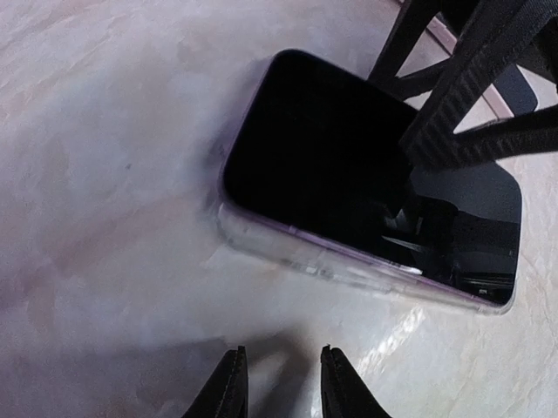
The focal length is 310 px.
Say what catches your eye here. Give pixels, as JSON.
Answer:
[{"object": "clear phone case", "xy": [306, 257]}]

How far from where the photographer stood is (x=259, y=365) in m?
0.098

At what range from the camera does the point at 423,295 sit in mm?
120

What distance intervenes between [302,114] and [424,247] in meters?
0.068

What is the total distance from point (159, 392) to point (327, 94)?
0.124 m

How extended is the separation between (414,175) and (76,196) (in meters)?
0.132

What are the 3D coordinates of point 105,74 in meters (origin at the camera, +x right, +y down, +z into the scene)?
(-0.079, -0.061, 0.115)

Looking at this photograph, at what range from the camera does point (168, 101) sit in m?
0.118

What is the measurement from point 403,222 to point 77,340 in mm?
127

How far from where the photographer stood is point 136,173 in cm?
10.7

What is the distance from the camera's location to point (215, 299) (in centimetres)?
10.2

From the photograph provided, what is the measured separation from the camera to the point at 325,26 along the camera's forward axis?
0.152 meters

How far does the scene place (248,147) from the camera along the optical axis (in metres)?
0.099

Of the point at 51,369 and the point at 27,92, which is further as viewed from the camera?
the point at 27,92

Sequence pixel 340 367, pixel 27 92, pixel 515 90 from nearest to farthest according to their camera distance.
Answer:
pixel 340 367 < pixel 27 92 < pixel 515 90

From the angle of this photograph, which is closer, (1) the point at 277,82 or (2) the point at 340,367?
(2) the point at 340,367

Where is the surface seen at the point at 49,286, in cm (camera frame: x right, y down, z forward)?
(-8.4, 2.8, 8.8)

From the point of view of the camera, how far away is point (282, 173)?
100mm
